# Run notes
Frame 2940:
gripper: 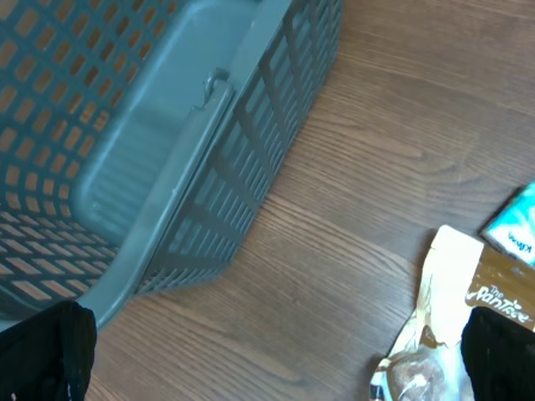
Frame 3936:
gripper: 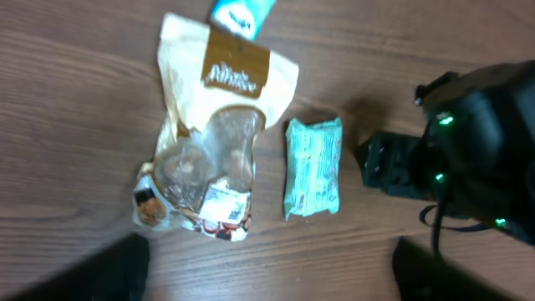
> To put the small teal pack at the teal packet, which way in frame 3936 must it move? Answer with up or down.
down
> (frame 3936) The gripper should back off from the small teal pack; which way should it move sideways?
right
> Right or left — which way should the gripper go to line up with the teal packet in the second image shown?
right
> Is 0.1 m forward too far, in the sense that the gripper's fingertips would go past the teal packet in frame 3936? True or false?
false
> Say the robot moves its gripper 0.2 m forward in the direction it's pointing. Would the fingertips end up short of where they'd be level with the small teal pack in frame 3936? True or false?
true
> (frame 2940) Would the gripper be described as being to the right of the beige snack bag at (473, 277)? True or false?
false
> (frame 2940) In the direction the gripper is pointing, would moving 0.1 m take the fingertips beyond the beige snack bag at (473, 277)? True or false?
false
